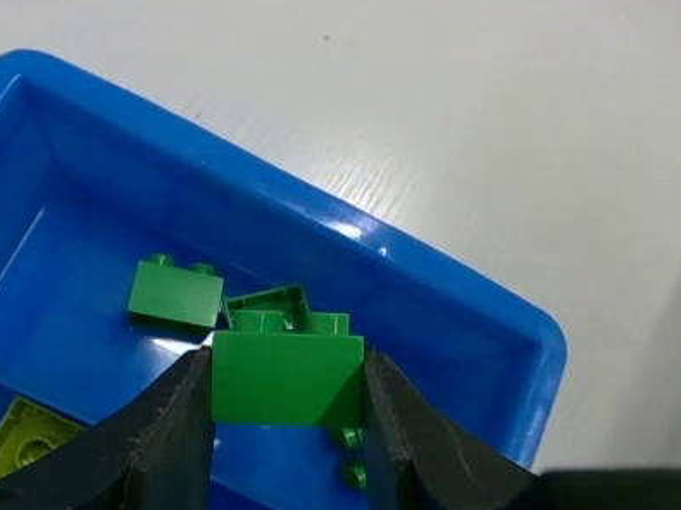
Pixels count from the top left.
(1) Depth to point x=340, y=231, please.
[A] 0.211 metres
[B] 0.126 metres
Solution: [A]
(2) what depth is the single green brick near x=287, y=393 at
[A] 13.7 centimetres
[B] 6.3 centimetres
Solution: [A]
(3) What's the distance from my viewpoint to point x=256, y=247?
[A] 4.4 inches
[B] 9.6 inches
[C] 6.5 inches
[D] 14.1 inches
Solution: [B]
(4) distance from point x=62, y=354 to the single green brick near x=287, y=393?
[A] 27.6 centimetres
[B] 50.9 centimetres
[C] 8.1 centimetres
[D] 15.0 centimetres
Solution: [D]
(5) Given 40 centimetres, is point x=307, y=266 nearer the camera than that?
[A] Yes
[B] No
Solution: [A]
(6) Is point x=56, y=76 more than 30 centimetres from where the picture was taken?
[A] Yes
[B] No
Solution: [B]
